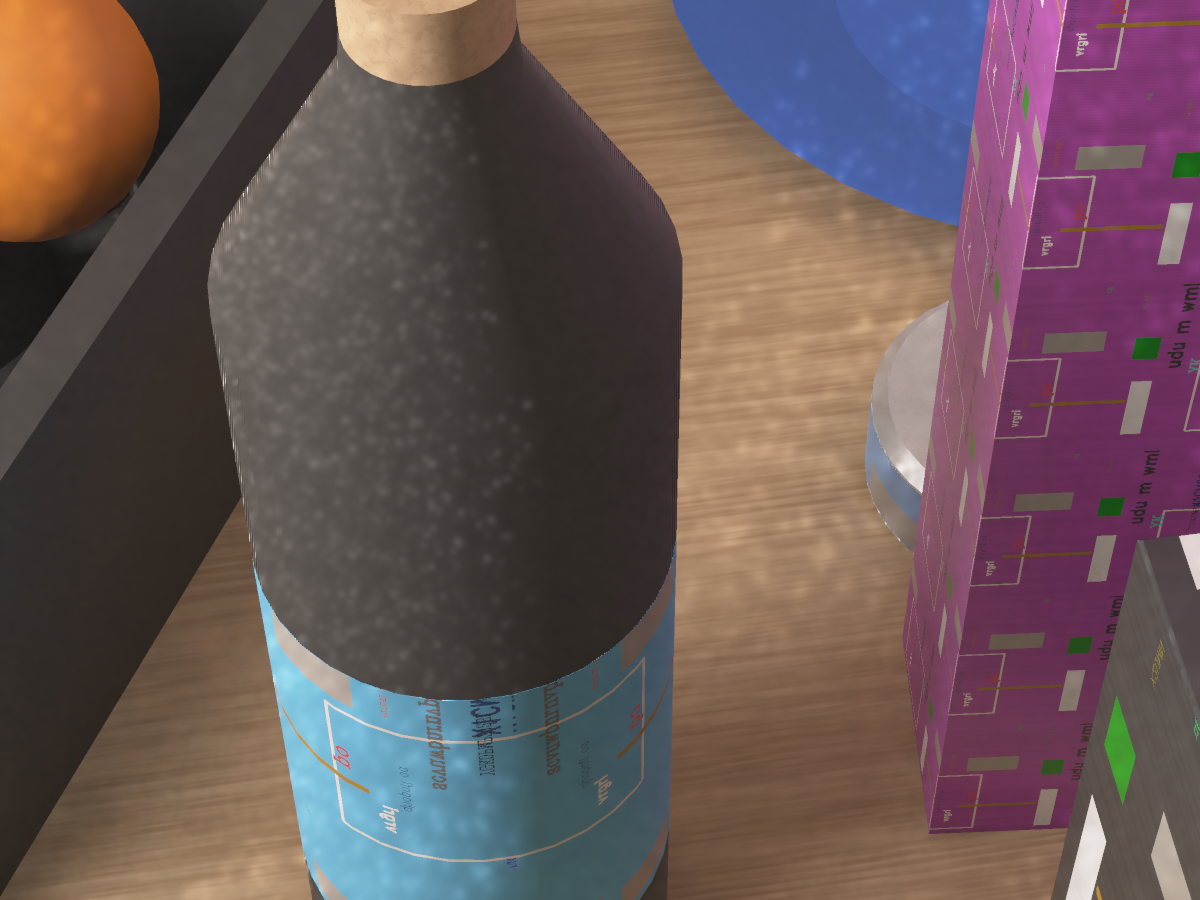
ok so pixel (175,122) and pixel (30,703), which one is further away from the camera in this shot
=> pixel (175,122)
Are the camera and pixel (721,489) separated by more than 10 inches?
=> yes
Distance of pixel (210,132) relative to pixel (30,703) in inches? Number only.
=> 5.8
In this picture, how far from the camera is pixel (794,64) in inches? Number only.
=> 34.4
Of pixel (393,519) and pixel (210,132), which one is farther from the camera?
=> pixel (210,132)
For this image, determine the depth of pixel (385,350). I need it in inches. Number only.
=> 19.4
